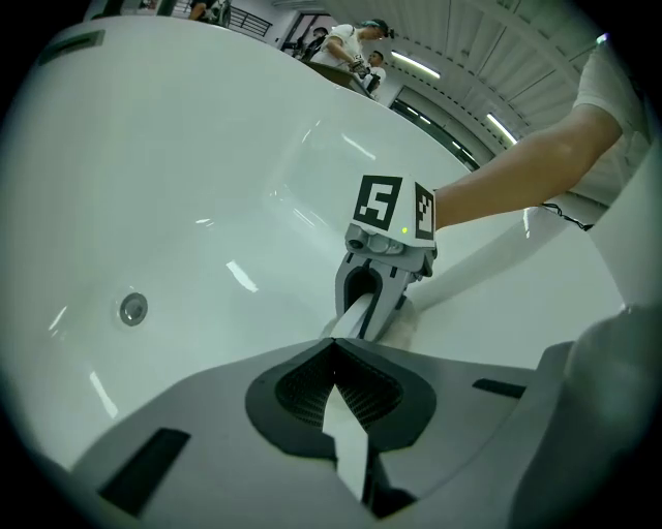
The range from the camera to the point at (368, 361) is seven centimetres.
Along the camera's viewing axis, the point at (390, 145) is forty centimetres out.
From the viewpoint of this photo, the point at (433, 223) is fifteen centimetres away.
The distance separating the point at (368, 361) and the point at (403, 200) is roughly thirteen centimetres.
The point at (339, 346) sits nine centimetres from the camera.
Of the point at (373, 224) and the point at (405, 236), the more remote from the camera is the point at (373, 224).
